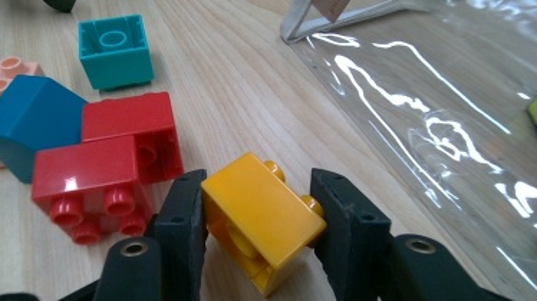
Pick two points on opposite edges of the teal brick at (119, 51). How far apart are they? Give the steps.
True size ≈ 3.2 cm
Edge pixels: (79, 58), (149, 47)
Size in pixels = sqrt((149 - 79)^2 + (58 - 47)^2) = 71 px
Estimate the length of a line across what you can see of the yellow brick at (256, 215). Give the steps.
True size ≈ 2.7 cm
Edge pixels: (215, 174), (297, 255)
Size in pixels = sqrt((297 - 215)^2 + (255 - 174)^2) = 115 px
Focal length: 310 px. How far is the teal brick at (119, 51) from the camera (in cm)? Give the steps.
Distance from the camera = focal length * true size / size in pixels = 310 * 3.2 / 71 = 14.0 cm
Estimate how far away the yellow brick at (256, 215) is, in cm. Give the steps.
Distance from the camera = focal length * true size / size in pixels = 310 * 2.7 / 115 = 7.3 cm
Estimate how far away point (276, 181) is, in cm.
7.8
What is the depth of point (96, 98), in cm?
16.0
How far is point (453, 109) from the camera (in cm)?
15.8
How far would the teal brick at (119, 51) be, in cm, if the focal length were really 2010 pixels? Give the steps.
Distance from the camera = focal length * true size / size in pixels = 2010 * 3.2 / 71 = 90.6 cm
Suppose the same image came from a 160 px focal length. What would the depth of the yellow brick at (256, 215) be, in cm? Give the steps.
Distance from the camera = focal length * true size / size in pixels = 160 * 2.7 / 115 = 3.8 cm
